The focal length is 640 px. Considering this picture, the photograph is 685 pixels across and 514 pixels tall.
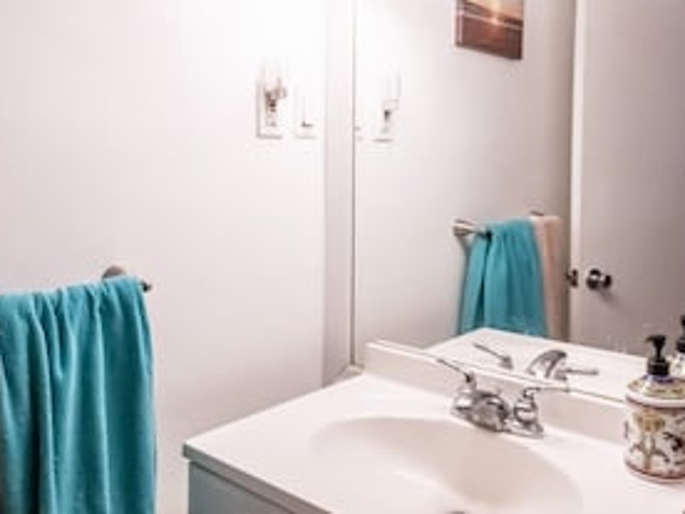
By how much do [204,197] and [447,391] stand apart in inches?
25.2

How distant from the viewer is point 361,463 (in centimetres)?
123

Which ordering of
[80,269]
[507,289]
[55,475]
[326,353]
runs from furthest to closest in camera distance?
[326,353] > [507,289] > [80,269] > [55,475]

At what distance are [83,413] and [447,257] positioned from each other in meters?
0.77

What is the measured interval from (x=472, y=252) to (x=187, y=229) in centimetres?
58

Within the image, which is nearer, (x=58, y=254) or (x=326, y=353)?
(x=58, y=254)

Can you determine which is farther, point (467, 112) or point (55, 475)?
point (467, 112)

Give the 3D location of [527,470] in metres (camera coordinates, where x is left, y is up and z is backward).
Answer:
(-0.31, -0.35, -1.13)

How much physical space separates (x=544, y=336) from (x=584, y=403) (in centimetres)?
14

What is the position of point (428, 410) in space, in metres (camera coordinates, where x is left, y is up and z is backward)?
(-0.17, -0.29, -1.29)

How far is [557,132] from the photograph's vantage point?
120cm

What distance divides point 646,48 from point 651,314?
1.51ft

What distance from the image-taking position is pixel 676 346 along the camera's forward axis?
110 cm

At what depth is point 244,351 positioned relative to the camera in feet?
4.46

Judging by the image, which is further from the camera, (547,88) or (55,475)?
(547,88)

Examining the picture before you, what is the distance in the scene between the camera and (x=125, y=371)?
1.02 metres

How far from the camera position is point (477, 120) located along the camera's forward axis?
4.30 ft

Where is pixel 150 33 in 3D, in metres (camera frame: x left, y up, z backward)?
(0.35, 0.41, -1.11)

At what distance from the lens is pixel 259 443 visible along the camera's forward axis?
1.14m

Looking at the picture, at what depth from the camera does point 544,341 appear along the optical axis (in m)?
1.26

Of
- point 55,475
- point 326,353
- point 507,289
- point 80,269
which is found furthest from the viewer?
point 326,353

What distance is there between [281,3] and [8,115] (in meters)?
0.64

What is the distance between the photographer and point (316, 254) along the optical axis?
1504 mm
